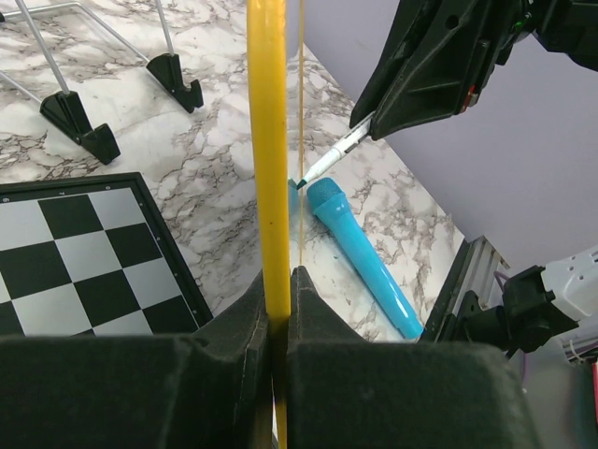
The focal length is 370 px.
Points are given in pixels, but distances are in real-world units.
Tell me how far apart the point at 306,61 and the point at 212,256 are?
0.538 m

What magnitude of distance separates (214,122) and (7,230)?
10.91 inches

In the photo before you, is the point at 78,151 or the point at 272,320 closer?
the point at 272,320

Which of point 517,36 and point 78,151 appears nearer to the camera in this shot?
point 517,36

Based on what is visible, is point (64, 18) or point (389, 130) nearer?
point (389, 130)

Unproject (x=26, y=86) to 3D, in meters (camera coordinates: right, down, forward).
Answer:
(-0.257, -0.133, 0.338)

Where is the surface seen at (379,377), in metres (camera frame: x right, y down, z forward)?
(0.007, 0.013, 0.032)

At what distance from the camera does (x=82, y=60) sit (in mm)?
394

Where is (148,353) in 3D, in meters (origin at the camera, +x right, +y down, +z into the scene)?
(-0.014, 0.012, 0.034)

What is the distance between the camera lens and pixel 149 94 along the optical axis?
1.399 ft

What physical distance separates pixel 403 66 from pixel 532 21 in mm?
123

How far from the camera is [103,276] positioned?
27.2 centimetres

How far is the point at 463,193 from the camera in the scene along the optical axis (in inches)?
30.53

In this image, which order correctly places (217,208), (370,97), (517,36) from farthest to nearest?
(217,208), (517,36), (370,97)

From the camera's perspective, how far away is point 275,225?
0.077 m

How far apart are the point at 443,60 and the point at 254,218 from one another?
260 mm

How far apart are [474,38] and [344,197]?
0.866 feet

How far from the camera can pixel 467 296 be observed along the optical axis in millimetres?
629

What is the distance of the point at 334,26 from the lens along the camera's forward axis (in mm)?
777

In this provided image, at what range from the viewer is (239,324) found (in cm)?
8.6

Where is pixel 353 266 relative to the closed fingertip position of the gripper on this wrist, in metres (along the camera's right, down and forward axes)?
(0.076, 0.031, 0.339)

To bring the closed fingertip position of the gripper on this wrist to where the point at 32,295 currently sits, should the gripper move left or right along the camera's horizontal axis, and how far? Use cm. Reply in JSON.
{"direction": "left", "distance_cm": 17.1}

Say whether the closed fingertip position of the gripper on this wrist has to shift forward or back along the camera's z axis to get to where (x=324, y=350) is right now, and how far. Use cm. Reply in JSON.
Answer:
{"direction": "back", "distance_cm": 11.5}

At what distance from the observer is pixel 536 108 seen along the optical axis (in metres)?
0.648

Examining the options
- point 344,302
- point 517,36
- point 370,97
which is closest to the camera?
point 370,97

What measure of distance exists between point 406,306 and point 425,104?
293 millimetres

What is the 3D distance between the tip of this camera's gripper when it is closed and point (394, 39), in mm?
177
